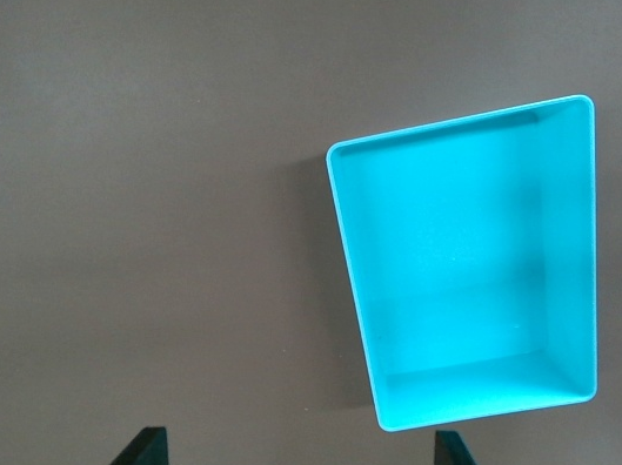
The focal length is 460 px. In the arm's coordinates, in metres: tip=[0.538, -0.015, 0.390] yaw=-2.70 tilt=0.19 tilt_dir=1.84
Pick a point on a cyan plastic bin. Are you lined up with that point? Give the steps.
Cyan plastic bin: at (467, 214)
Where the gripper would land: (333, 225)
Error right in the image ≈ 0.156 m
Error up in the image ≈ 0.012 m
Image right, in the arm's axes = (cos(yaw), sin(yaw)) = (cos(-2.70), sin(-2.70)) = (-0.904, -0.427)
Image up, in the arm's axes = (-sin(yaw), cos(yaw)) = (0.427, -0.904)
Move = error right × image right + error up × image up = 0.156 × (-0.904, -0.427) + 0.012 × (0.427, -0.904) = (-0.136, -0.077) m
Goal = tip + move = (0.538, -0.015) + (-0.136, -0.077) = (0.402, -0.092) m
Length of the move = √((-0.136)² + (-0.077)²) = 0.156 m
Lined up (within 0.02 m)? 0.156 ≥ 0.02, so no
